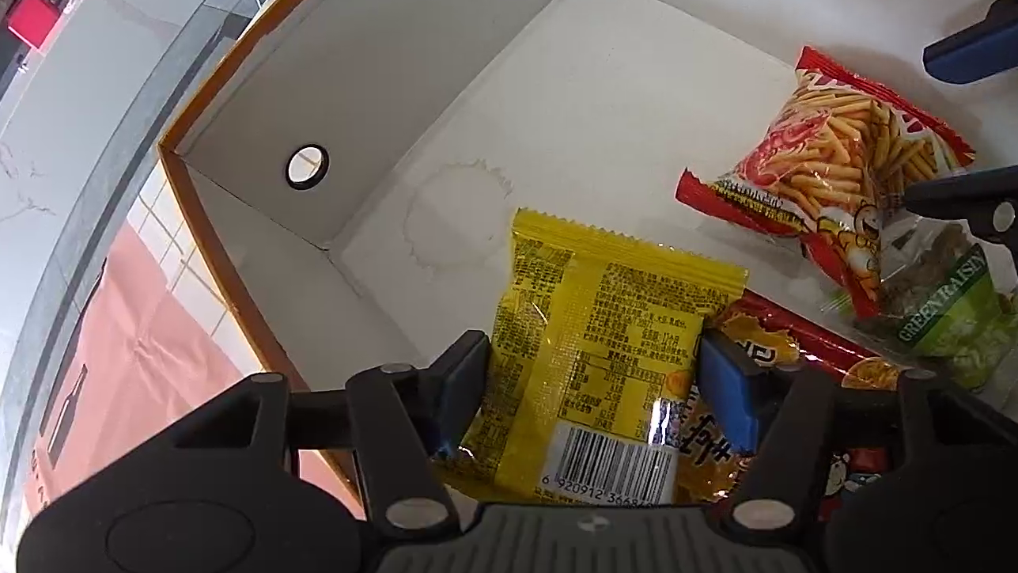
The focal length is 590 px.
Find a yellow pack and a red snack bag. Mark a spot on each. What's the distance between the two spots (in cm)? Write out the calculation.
Yellow pack: pixel (600, 314), depth ≈ 13.7 cm
Red snack bag: pixel (842, 149), depth ≈ 16.1 cm
Gap across the image ≈ 8.2 cm
Depth gap = 16.1 - 13.7 = 2.4 cm
Total distance = sqrt(gap across the image^2 + depth gap^2) = sqrt(8.2^2 + 2.4^2) = 8.5 cm
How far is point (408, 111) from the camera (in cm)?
26.4
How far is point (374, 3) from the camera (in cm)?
22.5
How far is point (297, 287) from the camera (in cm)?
18.6
